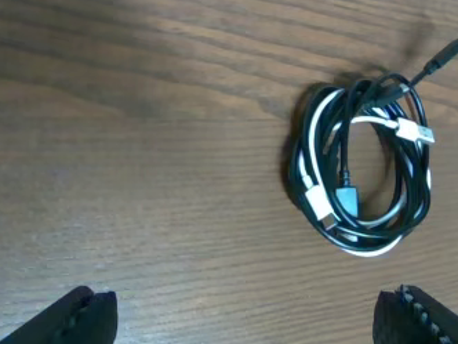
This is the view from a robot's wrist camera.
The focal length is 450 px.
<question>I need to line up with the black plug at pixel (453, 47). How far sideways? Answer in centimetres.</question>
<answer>right: 13.9 cm</answer>
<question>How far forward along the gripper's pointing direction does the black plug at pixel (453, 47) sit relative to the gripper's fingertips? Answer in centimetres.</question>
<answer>23.4 cm</answer>
